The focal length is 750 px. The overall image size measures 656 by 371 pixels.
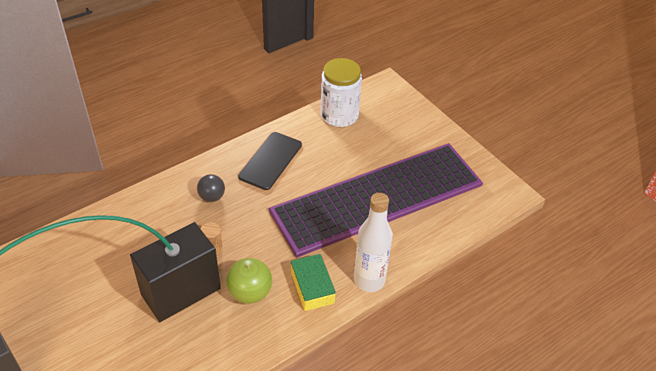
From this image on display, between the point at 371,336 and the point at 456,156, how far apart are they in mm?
683

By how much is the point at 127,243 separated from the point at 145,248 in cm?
18.1

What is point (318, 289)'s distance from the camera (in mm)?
1354

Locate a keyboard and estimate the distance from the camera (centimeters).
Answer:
(352, 197), 153.2 centimeters

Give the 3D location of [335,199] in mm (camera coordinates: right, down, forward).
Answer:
(15, 28, 1527)

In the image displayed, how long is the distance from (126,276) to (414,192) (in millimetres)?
594

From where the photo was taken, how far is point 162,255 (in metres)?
1.283

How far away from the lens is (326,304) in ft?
4.499

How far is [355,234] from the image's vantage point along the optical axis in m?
1.485

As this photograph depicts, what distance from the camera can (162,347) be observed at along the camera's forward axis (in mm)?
1310

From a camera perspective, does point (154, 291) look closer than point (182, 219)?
Yes

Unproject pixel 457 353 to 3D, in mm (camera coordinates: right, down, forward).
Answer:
(354, 460, 2053)

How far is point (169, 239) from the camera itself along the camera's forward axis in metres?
1.306

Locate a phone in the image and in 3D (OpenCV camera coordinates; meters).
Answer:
(270, 161), at (-0.123, -0.052, 1.604)

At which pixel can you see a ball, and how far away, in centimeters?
[210,188], 149.2 centimeters

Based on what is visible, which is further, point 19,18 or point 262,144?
point 19,18

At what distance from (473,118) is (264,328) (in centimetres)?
156.3

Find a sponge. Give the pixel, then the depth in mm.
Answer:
(312, 282), 1364 mm

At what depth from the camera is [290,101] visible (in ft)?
8.892

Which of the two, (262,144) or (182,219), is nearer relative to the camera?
(182,219)

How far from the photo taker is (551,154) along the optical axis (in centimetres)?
257.6
